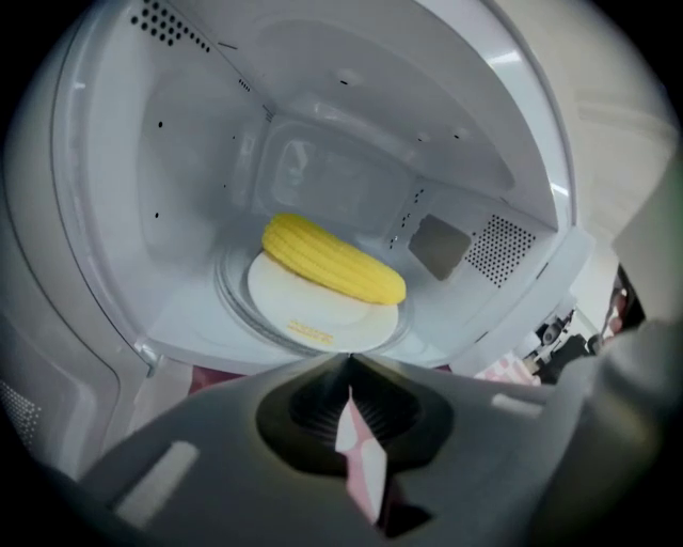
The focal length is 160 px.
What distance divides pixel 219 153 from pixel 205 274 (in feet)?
0.45

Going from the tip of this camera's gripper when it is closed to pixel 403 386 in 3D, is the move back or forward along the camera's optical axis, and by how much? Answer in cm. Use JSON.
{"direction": "back", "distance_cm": 4.9}

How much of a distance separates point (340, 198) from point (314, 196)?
50mm

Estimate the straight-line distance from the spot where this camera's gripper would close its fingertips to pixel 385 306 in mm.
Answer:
73

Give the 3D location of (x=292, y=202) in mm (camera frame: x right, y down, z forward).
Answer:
(-93, -130, 274)

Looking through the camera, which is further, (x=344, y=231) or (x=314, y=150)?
(x=344, y=231)

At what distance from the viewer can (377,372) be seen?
7.7 cm

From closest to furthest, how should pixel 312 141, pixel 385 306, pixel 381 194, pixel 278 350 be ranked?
pixel 278 350, pixel 385 306, pixel 312 141, pixel 381 194

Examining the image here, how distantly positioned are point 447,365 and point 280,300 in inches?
9.30

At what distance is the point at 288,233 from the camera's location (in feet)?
0.48

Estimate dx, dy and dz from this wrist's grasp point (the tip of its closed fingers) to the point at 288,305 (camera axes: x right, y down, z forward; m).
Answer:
(-0.054, -0.026, 0.021)

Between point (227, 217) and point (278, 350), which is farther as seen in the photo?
point (227, 217)

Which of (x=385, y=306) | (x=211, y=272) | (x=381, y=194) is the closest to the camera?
(x=211, y=272)

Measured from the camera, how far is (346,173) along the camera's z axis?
262 mm

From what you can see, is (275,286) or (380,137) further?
(380,137)

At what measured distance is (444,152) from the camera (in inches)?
5.85

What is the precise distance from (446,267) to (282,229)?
20.5 cm

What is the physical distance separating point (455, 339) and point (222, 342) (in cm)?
22.6

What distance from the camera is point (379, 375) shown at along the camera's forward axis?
7.6 cm

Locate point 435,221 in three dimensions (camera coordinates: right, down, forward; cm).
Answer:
(14.4, -8.1, 22.6)

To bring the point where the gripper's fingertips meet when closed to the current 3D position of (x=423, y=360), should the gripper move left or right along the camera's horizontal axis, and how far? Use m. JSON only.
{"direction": "right", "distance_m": 0.076}

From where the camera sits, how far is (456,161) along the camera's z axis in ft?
0.49

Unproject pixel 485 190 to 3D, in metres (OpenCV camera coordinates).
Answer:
(0.170, -0.100, 0.145)

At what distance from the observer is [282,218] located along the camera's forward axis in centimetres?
14.9

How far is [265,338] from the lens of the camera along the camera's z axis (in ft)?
0.36

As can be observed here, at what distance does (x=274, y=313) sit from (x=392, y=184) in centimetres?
30.1

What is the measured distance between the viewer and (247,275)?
0.474ft
